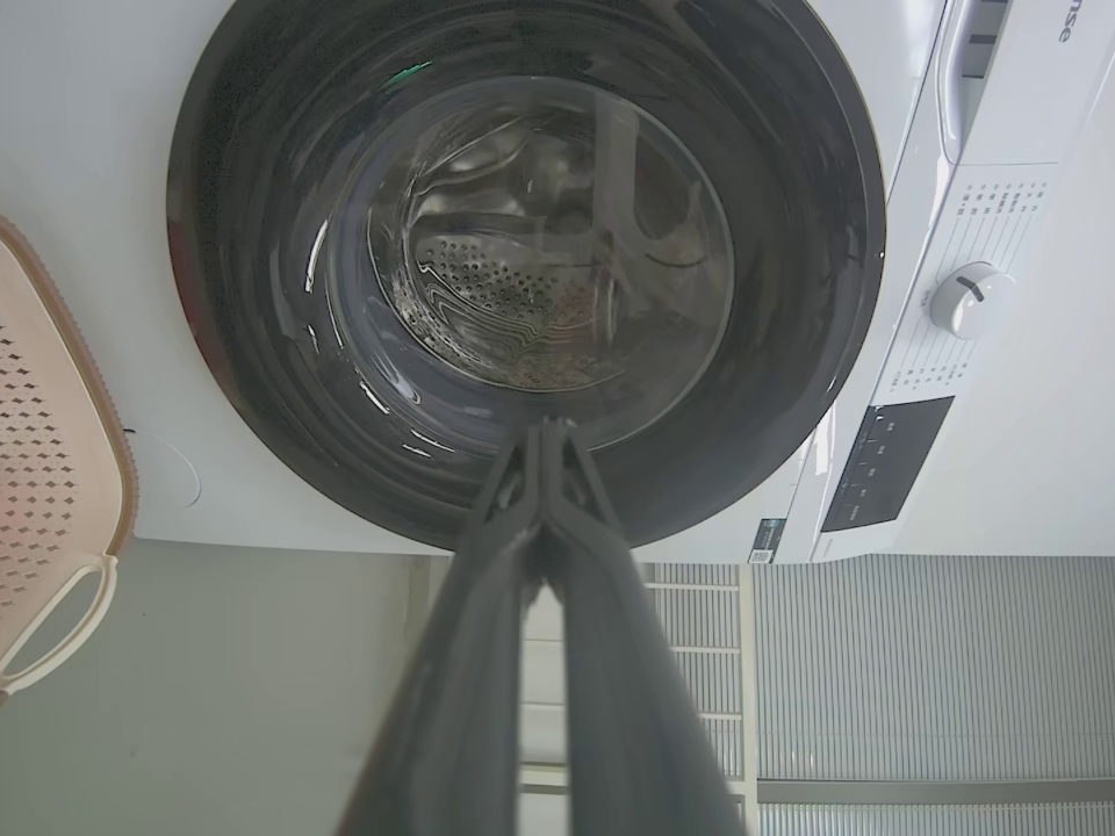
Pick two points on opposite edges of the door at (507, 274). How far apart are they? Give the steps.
Actual size ≈ 48.8 cm
Edge pixels: (174, 274), (879, 274)
Apparent size = 879 - 174 = 705 px
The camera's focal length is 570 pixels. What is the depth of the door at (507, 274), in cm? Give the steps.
Distance = focal length * actual size / apparent size = 570 * 48.8 / 705 = 39.5 cm
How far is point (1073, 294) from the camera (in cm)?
44.7
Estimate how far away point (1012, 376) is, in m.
0.49
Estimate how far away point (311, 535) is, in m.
0.61
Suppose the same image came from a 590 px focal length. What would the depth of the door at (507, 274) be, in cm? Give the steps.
Distance = focal length * actual size / apparent size = 590 * 48.8 / 705 = 40.8 cm
